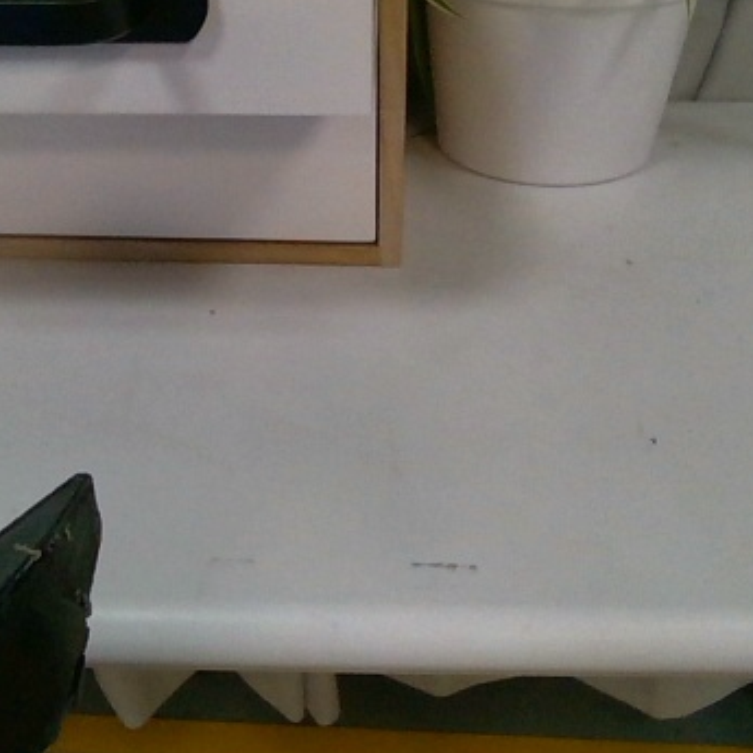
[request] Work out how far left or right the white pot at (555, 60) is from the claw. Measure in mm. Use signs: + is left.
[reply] -95
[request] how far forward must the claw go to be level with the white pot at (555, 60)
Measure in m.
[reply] 0.404
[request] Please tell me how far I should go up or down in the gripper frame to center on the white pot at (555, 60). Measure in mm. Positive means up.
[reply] -54
